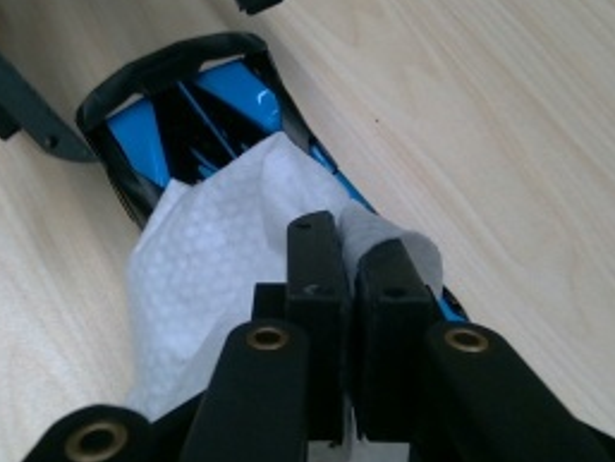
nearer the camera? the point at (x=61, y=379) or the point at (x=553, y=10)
point at (x=61, y=379)
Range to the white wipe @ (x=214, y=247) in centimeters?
10.7
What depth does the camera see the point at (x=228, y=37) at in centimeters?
17.2
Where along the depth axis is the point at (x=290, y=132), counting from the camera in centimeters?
17.2
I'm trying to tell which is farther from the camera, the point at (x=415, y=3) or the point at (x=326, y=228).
point at (x=415, y=3)
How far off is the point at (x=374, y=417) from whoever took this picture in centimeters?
7.6
